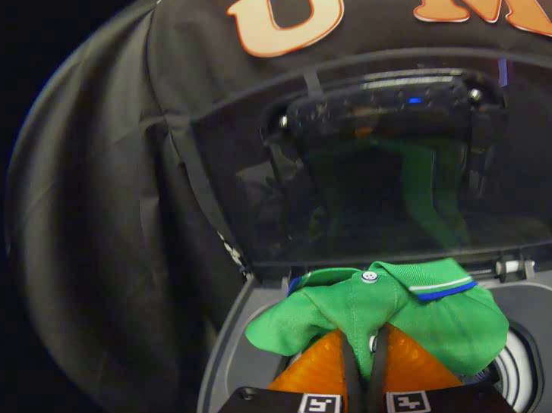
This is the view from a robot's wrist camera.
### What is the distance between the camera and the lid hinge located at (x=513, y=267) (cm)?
14.9 centimeters

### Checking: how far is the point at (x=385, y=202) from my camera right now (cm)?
20.0 centimeters

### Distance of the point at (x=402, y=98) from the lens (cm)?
15.0 centimeters

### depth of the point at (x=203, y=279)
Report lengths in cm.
80.1 centimeters

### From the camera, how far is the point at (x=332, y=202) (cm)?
22.2 centimeters

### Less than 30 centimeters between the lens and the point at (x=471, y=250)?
yep

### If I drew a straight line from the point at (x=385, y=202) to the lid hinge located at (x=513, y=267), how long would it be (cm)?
15.4 centimeters

